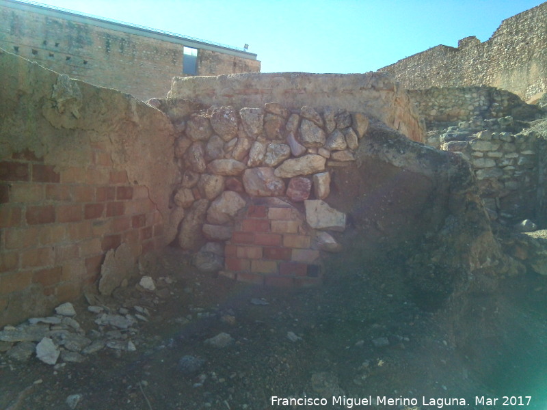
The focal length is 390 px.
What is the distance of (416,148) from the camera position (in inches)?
136

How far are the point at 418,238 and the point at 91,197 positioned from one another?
2557 mm

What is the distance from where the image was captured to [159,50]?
54.0ft

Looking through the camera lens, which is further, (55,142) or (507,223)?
(507,223)

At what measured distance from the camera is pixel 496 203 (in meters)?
6.93

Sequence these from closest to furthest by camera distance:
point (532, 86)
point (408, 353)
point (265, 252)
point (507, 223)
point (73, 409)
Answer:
point (73, 409) < point (408, 353) < point (265, 252) < point (507, 223) < point (532, 86)

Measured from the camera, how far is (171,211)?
12.4 feet

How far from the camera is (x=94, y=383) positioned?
2.03m

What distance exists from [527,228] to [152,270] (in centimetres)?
545

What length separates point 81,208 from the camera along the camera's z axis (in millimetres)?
2740

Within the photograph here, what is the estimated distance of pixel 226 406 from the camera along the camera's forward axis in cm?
202

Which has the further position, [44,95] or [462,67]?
[462,67]

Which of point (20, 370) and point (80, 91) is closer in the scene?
point (20, 370)

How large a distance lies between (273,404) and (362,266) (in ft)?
4.94

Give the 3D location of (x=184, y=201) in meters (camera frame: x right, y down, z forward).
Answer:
(-0.87, -0.03, 3.78)

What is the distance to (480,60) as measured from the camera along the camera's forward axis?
17266 mm

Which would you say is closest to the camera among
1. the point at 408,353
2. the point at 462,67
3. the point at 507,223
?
the point at 408,353

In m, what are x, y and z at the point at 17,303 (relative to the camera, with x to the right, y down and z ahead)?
(-1.53, 0.59, 2.32)

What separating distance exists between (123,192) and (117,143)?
0.39 meters

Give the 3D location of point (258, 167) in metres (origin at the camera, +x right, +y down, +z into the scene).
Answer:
(-0.14, -0.36, 3.65)

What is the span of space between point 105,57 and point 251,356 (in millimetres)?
16345

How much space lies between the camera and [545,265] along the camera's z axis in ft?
11.0

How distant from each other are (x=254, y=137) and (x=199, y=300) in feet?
5.16
